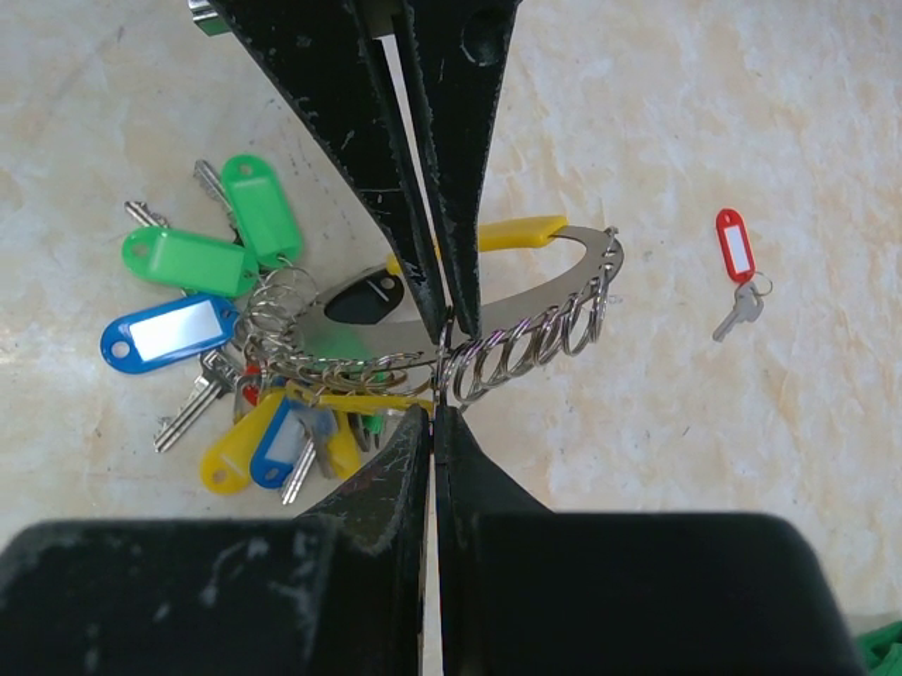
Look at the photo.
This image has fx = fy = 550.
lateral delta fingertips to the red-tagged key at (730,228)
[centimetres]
Best guess: 18.4 centimetres to the right.
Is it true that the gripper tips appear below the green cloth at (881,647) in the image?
No.
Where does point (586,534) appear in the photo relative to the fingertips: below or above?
Point (586,534) appears below the fingertips in the photo.
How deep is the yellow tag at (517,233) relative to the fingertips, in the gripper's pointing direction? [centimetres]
Roughly 7.6 centimetres.
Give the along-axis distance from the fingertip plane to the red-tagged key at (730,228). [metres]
Estimated 0.201 metres.
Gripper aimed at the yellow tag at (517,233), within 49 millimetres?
yes
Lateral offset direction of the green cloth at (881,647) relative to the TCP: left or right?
Right, I think.
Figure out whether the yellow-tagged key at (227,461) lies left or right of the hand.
The answer is left.
